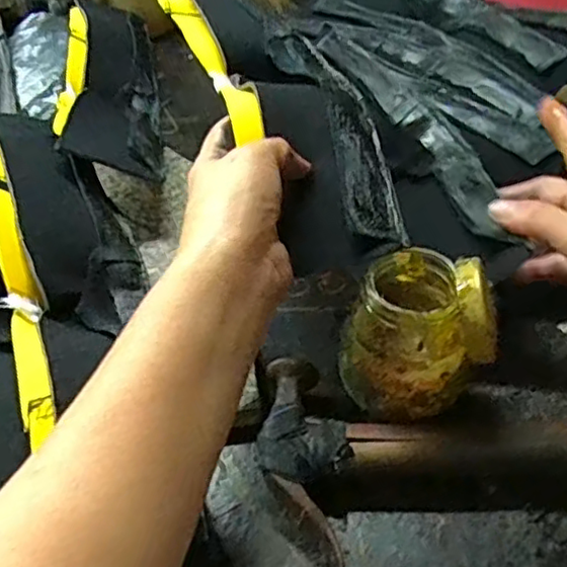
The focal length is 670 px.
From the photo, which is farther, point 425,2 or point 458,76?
point 425,2

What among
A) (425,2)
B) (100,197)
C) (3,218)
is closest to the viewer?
(3,218)

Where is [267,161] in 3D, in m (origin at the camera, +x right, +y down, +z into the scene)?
(-0.008, -0.061, 0.333)

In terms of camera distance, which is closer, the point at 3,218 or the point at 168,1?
the point at 3,218

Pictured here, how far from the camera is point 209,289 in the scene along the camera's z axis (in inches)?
11.35

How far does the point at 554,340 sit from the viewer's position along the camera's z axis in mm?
422

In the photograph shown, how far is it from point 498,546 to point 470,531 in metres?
0.015

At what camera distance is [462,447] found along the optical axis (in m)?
0.341

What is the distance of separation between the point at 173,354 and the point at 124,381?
0.022 m

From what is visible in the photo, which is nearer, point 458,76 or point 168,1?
point 168,1

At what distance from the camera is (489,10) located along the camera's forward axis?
0.617m

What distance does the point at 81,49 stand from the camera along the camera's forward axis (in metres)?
0.587

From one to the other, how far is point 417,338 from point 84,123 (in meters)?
0.282

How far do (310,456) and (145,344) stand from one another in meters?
0.116

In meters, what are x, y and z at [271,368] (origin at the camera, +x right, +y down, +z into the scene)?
(-0.007, 0.049, 0.388)

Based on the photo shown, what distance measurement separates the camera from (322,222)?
0.364 meters

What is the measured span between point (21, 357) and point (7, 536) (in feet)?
0.438

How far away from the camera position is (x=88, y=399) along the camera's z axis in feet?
0.868

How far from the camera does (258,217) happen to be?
313 mm

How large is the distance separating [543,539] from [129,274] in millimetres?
276

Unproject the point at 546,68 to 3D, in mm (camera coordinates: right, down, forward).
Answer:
(224, -184, 565)

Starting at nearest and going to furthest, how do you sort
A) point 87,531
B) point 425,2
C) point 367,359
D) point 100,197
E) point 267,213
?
point 87,531
point 267,213
point 367,359
point 100,197
point 425,2

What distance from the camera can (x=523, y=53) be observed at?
22.81 inches
